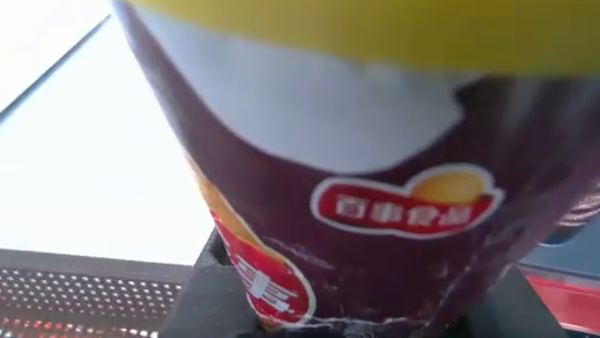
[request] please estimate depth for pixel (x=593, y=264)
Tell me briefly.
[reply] 266 mm.
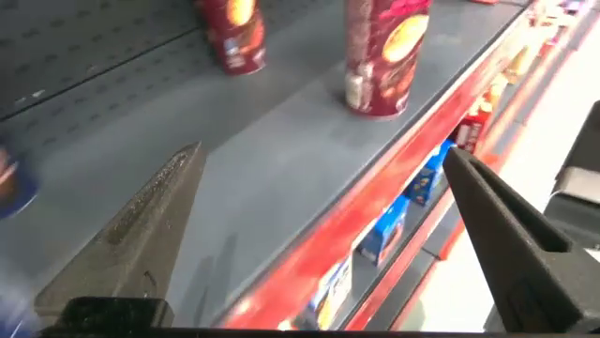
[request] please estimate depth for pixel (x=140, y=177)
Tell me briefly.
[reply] 259 mm.
